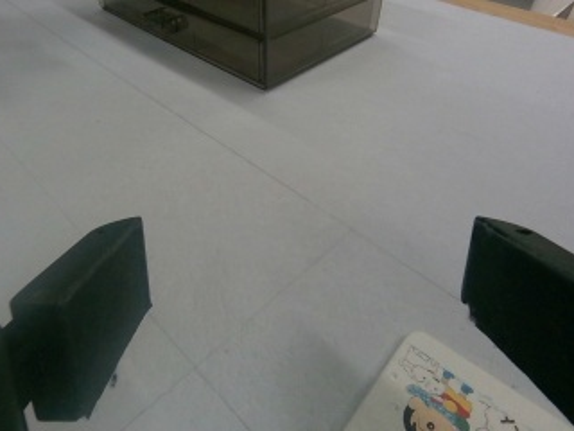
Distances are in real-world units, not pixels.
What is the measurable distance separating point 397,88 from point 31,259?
0.797 ft

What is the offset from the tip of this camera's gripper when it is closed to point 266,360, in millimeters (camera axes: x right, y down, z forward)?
(-12, 47, 31)

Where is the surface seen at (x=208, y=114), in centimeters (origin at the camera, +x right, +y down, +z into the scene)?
(-5.1, -6.5, 25.0)

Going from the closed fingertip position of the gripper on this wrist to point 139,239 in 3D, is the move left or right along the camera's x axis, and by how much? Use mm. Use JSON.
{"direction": "left", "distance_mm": 37}

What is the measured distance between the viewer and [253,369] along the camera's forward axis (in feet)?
0.464

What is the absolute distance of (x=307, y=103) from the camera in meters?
0.259

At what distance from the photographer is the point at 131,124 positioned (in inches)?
9.51

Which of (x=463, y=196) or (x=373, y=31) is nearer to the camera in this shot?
(x=463, y=196)

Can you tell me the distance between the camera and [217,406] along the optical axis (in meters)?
0.132

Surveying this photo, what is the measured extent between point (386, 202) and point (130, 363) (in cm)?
13.8

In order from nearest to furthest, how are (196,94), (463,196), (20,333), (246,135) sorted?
(20,333) < (463,196) < (246,135) < (196,94)

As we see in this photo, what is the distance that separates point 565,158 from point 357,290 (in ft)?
0.511

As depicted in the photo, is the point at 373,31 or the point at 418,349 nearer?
the point at 418,349

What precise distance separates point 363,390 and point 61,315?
109 mm

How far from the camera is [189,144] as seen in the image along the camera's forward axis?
0.228 meters

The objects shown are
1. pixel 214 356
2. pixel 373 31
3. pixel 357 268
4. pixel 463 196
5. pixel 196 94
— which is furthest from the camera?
pixel 373 31

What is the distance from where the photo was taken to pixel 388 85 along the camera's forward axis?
0.277 metres

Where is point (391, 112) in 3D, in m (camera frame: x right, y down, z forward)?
(0.067, -0.067, 0.254)

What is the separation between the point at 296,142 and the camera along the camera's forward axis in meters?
0.231

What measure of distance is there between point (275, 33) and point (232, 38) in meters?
0.035

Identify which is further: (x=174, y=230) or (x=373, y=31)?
(x=373, y=31)

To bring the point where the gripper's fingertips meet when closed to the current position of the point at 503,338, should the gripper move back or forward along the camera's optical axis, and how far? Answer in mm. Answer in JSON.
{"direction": "back", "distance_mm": 24}

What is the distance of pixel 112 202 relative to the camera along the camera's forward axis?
19.6 centimetres

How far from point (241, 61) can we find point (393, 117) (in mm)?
110

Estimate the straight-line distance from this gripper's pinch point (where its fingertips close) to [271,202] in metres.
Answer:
0.087

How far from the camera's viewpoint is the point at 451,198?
20.3 centimetres

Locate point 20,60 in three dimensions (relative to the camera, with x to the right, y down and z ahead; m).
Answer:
(-0.212, -0.124, 0.299)
